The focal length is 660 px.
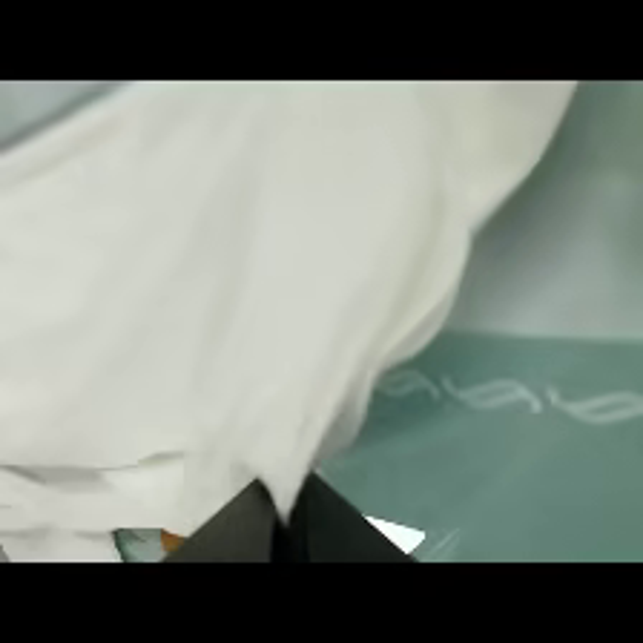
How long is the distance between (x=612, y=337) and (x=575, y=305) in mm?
13

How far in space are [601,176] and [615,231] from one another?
0.049 feet

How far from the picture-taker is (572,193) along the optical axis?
178 mm

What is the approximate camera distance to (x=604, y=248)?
0.178 m

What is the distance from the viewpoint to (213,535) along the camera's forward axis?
0.462 feet

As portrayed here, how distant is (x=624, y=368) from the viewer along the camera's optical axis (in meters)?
0.187

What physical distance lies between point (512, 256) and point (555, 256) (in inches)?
0.49

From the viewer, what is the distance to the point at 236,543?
13.7cm

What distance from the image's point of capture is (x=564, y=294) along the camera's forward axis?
190mm

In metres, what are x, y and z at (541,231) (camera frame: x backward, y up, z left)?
(-0.188, 0.036, -0.075)

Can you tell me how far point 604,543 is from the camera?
0.209 metres

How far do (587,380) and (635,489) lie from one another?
1.40 inches

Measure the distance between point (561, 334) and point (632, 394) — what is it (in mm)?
25

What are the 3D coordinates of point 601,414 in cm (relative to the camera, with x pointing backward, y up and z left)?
(-19.6, -1.7, -9.6)

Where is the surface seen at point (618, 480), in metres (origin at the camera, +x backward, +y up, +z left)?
(-0.199, -0.037, -0.102)

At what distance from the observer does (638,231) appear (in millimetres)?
170

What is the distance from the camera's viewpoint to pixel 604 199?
0.173 m
